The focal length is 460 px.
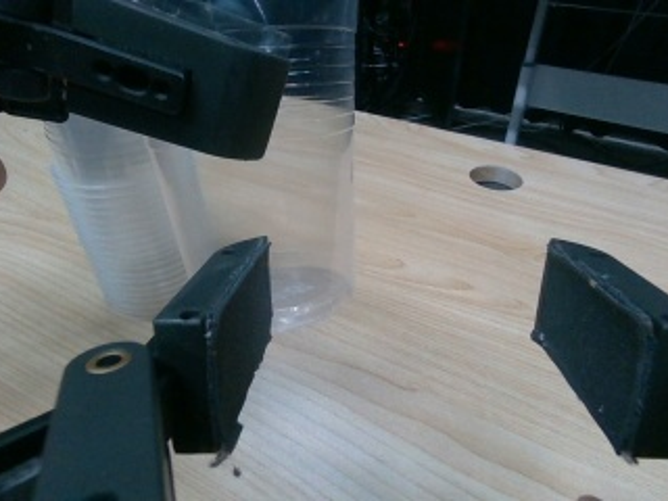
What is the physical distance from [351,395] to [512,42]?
2.072 metres

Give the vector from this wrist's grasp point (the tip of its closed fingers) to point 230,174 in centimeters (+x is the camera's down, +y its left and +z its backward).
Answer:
(-2.8, 4.4, -1.9)

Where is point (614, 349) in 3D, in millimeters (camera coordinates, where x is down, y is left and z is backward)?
(17, -47, -73)

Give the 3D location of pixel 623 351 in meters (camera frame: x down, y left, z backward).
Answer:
(0.017, -0.047, -0.071)

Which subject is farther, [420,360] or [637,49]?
[637,49]

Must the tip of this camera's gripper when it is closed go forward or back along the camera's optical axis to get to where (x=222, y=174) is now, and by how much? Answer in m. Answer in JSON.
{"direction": "forward", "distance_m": 0.018}

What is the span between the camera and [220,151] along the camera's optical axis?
96 millimetres

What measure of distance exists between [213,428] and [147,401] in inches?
0.67

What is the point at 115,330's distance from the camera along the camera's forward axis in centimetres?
27.3

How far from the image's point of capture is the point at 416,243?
342 millimetres

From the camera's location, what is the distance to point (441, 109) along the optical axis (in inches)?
70.77

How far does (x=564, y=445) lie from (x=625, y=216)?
0.802ft

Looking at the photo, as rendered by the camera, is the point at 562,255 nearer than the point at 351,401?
Yes

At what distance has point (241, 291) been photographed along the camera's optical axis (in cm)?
8.3

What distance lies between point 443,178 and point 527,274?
14.4 cm

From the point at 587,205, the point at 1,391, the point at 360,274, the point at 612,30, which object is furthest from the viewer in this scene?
the point at 612,30

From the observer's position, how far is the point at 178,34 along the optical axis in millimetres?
85

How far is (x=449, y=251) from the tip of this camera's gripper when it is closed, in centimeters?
23.1

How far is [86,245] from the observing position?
262 mm

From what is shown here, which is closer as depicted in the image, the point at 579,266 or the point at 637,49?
the point at 579,266

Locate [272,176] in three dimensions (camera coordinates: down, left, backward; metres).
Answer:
(-0.022, 0.018, -0.135)

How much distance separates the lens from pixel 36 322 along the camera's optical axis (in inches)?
11.02

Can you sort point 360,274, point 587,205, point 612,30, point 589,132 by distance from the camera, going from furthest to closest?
point 589,132 > point 612,30 > point 587,205 > point 360,274

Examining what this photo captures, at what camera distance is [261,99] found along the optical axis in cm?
9.5

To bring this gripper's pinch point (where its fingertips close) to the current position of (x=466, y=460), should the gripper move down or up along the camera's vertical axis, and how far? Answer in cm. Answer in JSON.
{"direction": "down", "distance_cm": 9.1}

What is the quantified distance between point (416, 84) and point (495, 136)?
50.0 cm

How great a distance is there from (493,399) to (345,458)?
83 millimetres
